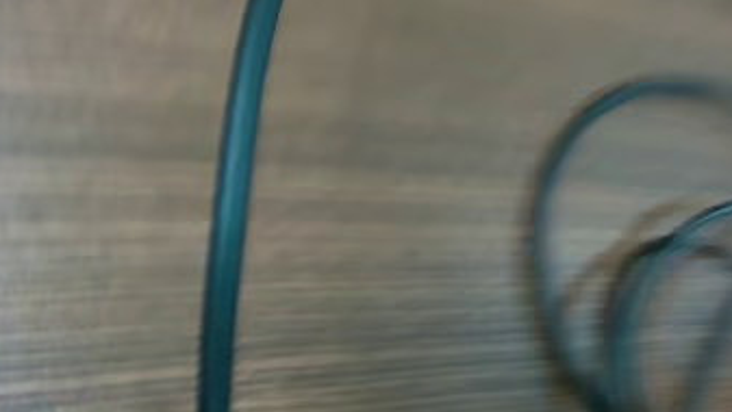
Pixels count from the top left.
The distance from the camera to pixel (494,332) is 17 centimeters.
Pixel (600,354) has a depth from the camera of 18 centimeters.
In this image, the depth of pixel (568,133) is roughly 20 centimeters.
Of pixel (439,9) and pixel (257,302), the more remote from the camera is pixel (439,9).
